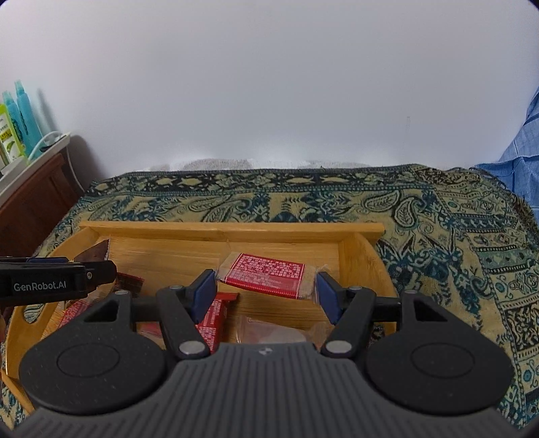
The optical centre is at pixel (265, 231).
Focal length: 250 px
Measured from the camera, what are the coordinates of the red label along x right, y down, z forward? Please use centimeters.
(0.0, 3.6, 14.7)
